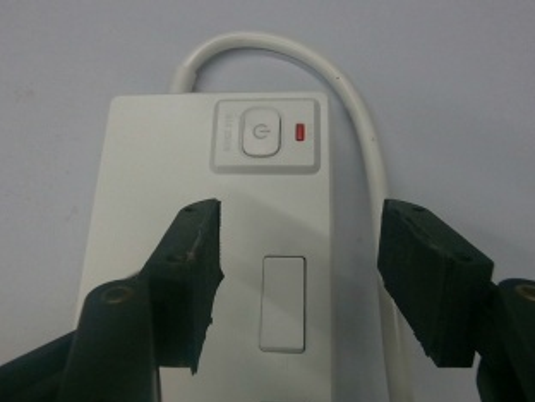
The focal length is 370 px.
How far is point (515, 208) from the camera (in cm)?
14.1
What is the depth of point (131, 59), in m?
0.178
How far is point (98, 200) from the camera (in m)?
0.134
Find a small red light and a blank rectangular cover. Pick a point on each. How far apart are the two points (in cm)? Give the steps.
Small red light: at (299, 131), depth ≈ 13.0 cm
Blank rectangular cover: at (283, 303), depth ≈ 11.6 cm
Offset across the image ≈ 5.7 cm
Depth offset = 13.0 − 11.6 = 1.4 cm
Straight-line distance = √(offset across the image² + depth offset²) = √(5.7² + 1.4²) = 5.9 cm
